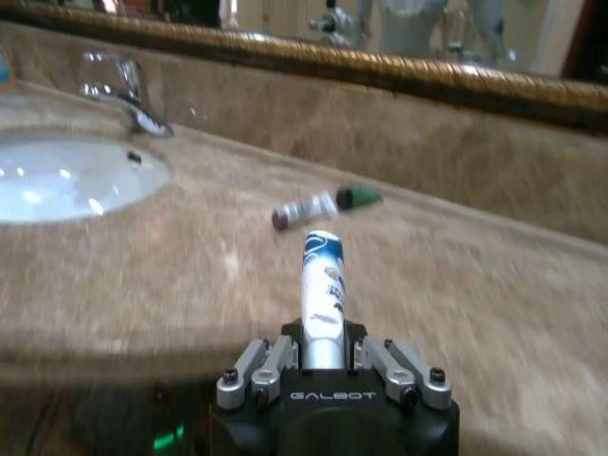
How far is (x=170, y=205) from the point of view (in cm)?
46.9

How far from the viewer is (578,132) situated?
1.526 feet

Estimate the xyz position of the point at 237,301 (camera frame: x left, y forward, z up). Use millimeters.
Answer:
(74, 328, -54)

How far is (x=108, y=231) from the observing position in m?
0.403

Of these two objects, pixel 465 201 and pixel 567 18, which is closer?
pixel 465 201

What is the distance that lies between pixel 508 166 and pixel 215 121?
59.5cm

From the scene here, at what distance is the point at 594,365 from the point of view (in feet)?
1.007

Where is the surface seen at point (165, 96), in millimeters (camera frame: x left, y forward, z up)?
(347, 756, 252)

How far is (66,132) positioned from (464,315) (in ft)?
2.860

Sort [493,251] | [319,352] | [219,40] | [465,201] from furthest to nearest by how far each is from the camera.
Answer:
1. [219,40]
2. [465,201]
3. [493,251]
4. [319,352]

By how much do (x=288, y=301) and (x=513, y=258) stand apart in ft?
1.097

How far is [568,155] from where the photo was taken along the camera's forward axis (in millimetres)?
475

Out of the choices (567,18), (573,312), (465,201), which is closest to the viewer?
(573,312)

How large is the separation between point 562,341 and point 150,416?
436 millimetres

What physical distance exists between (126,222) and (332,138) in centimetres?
37.9

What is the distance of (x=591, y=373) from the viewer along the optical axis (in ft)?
0.979

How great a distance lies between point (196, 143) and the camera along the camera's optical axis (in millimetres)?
688

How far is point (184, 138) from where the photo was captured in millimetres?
710

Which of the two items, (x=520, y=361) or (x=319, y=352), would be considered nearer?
(x=319, y=352)

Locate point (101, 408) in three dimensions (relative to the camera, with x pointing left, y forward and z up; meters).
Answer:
(0.202, 0.301, -0.129)

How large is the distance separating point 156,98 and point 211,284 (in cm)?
58.2

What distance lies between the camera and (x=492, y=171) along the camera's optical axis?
0.520 metres

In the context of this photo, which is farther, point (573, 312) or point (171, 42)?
point (171, 42)
